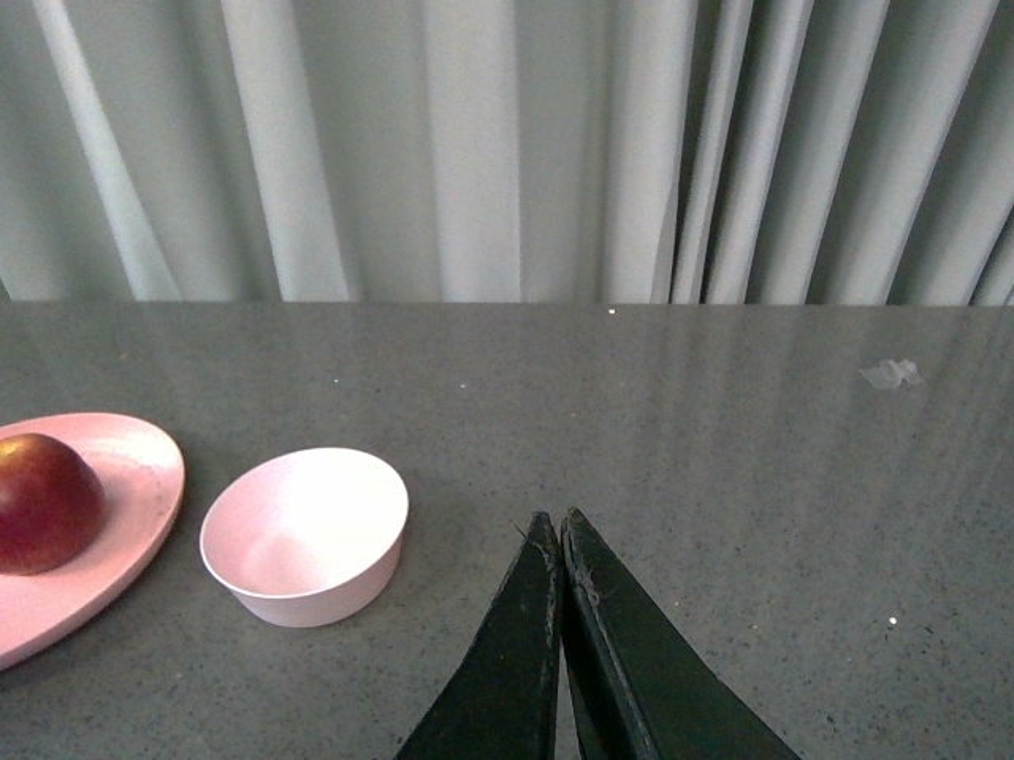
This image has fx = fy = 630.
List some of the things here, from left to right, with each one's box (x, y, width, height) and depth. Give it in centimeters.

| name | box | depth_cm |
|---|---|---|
| pink plate | [0, 413, 184, 257] | 47.1 |
| red apple | [0, 434, 106, 141] | 37.5 |
| gray curtain | [0, 0, 1014, 304] | 64.8 |
| pink bowl | [200, 448, 209, 179] | 41.2 |

